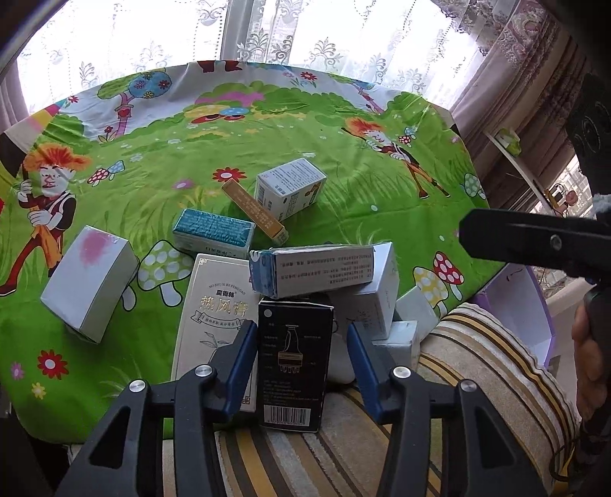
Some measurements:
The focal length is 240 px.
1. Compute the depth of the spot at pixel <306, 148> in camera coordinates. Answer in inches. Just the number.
13.1
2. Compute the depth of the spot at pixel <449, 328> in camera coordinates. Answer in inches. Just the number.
7.8
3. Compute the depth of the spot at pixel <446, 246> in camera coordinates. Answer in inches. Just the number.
11.9
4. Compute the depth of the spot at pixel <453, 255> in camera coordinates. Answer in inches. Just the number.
11.7
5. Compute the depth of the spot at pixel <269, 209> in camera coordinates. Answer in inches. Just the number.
9.0
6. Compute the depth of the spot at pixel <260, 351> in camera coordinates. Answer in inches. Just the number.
4.7
